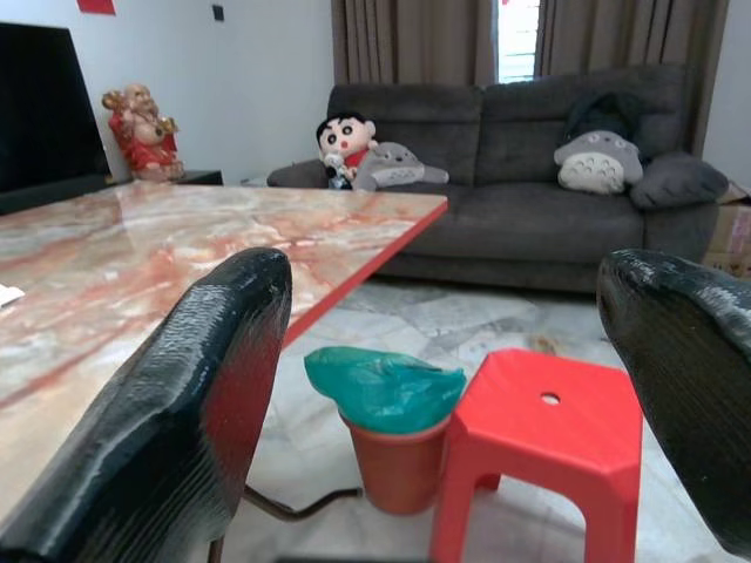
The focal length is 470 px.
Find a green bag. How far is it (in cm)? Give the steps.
Position in the image: (384, 392)
Edges: (376, 430), (387, 354)
Span in pixels = √((387 - 376)² + (430 - 354)²) = 77 px
Actual span ≈ 15.8 cm
Depth = focal length × actual span / span in pixels = 470 × 15.8 / 77 = 96.4 cm
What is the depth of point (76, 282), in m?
0.569
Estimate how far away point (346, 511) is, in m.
1.026
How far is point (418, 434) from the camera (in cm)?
89.1
